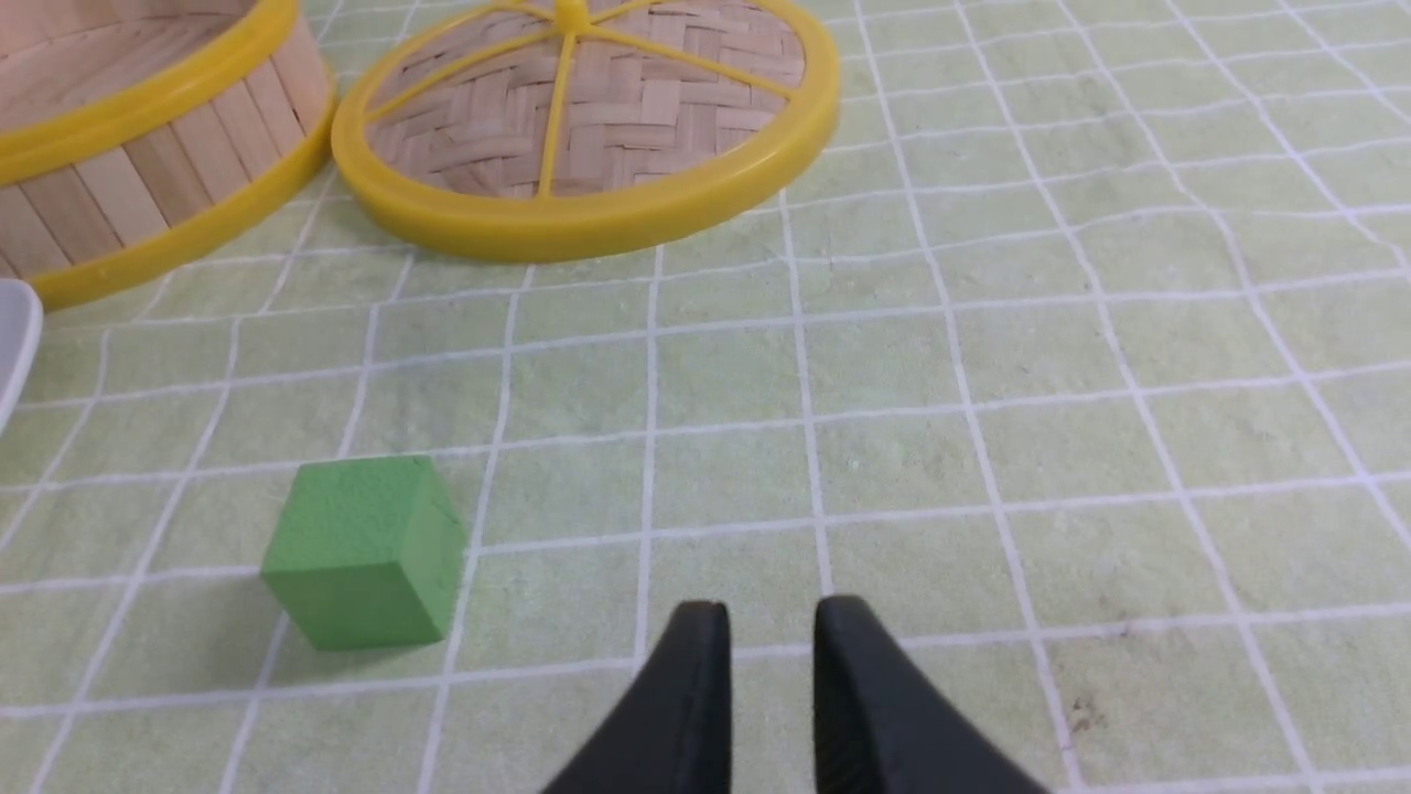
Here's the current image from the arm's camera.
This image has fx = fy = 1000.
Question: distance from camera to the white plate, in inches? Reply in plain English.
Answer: The white plate sits about 13.2 inches away.

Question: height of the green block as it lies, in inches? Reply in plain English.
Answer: I'd say 1.4 inches.

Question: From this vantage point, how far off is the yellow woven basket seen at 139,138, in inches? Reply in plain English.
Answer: Estimated at 14.5 inches.

